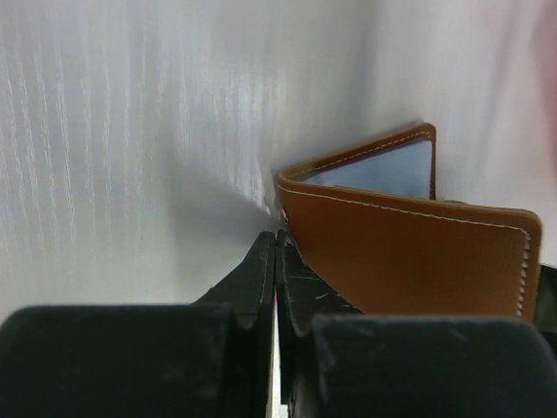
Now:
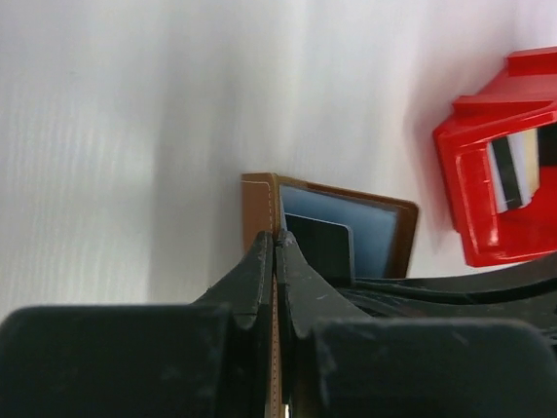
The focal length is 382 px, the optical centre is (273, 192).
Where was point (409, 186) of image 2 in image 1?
[532, 126]
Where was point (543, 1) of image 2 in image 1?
out of view
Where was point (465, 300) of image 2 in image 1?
out of view
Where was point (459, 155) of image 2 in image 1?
out of view
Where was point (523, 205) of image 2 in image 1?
out of view
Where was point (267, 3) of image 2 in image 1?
out of view
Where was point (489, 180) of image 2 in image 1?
out of view
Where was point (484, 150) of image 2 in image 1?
out of view
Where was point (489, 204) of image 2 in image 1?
out of view
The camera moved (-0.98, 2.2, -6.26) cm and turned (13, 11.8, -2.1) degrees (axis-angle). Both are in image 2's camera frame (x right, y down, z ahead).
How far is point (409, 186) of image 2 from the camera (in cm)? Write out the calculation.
In image 1: (532, 126)
Lens distortion: small
Without the rotation = (532, 126) rotated by (-13, -11.8, 2.1) degrees = (428, 223)
Parallax in y = 223 − 186 = 37 px
Pixels from centre = 223 − 192 = 31 px
Depth = (focal length × move down − pixels from centre × move ahead) / parallax = (382 × 2.2 − 31 × (-6.26)) / 37 = (840.4 − (-194.06)) / 37 = 1034.46 / 37 = 28.0 cm
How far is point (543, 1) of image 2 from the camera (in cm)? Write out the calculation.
In image 1: out of view, so can't triangulate
Depth by eye ≈ 35.5 cm
